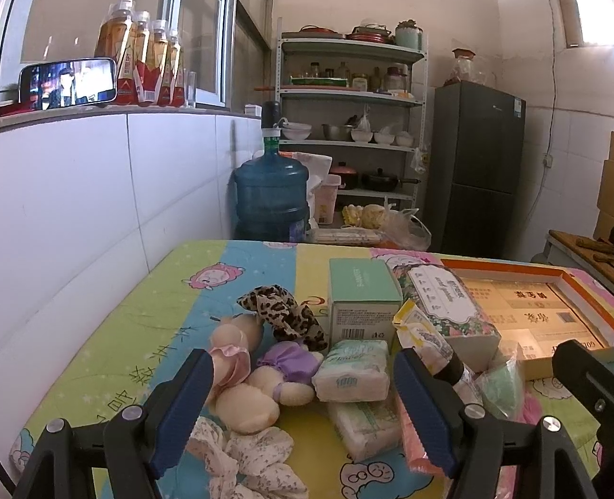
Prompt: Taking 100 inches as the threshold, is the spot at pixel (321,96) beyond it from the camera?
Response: No.

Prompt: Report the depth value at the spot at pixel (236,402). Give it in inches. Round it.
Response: About 7 inches.

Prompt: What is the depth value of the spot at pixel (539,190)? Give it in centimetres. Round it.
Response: About 157 centimetres.

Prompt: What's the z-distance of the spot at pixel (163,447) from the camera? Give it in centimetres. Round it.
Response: About 6 centimetres.

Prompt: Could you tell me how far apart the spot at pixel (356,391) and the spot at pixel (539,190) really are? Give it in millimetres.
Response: About 2202 millimetres.

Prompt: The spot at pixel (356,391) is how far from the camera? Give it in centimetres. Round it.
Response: About 18 centimetres.

